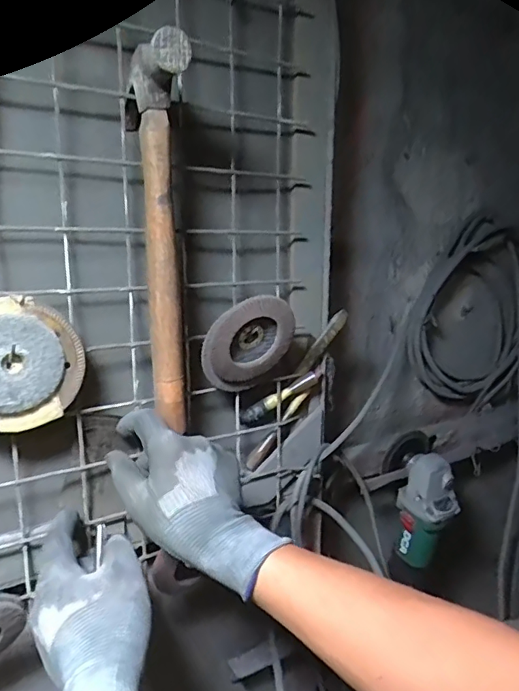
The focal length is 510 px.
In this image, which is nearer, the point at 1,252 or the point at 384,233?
the point at 1,252

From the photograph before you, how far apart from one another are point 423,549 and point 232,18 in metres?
0.709

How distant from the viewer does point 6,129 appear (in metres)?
0.412

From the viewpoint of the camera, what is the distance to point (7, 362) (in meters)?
0.401

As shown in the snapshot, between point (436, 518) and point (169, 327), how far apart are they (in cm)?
48.6

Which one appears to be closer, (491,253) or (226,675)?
(226,675)

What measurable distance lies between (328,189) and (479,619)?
0.431 m

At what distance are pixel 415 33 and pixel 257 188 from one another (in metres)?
0.360

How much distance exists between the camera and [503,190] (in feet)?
3.009

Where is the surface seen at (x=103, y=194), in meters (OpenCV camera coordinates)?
(-0.137, -0.133, 0.443)

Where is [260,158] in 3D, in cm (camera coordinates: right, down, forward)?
(0.1, -19.3, 52.0)

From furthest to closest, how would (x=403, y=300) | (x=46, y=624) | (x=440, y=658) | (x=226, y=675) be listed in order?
(x=403, y=300)
(x=226, y=675)
(x=46, y=624)
(x=440, y=658)

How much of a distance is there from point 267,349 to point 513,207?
651mm

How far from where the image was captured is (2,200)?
1.344ft

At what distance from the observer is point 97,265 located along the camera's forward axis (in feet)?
1.484

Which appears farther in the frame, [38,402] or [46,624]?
[38,402]

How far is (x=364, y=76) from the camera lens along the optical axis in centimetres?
63.7

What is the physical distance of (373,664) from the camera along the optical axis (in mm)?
332

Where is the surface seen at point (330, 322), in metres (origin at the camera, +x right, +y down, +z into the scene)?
(0.084, -0.027, 0.593)

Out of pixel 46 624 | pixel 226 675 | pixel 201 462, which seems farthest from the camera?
pixel 226 675

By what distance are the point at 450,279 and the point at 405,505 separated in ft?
1.187

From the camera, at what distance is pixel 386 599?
0.353 m

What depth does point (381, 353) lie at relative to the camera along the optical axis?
0.786 meters
